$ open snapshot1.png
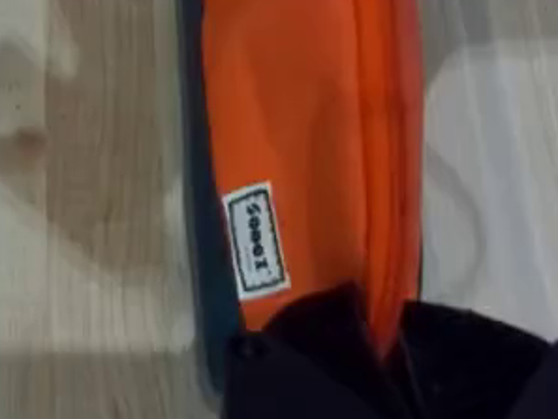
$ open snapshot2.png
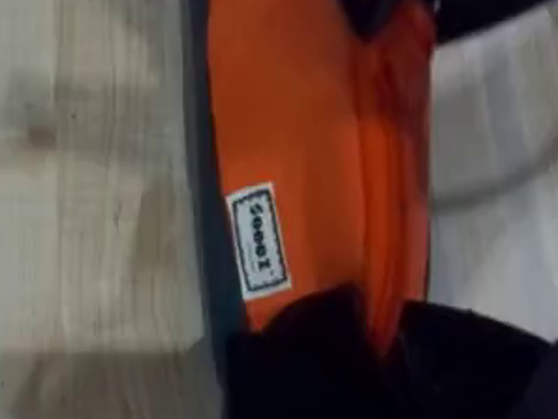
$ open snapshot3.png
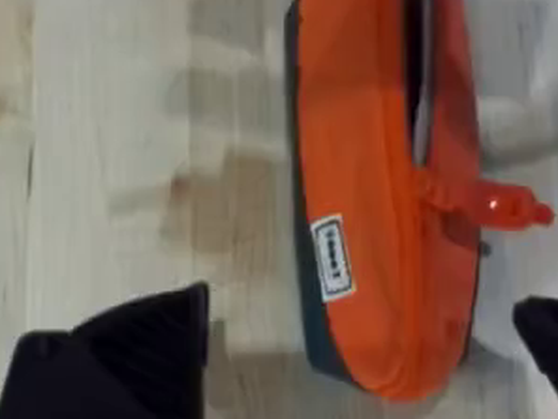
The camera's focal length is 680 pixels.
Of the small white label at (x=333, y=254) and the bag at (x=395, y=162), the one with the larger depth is the small white label.
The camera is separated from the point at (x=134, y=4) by 40.5 cm.
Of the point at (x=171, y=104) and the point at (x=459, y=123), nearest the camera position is the point at (x=459, y=123).
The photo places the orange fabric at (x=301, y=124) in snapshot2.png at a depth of 20.3 cm.
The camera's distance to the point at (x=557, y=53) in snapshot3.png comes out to 39.2 cm.
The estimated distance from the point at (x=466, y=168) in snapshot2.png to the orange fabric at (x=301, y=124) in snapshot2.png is 13.3 cm.
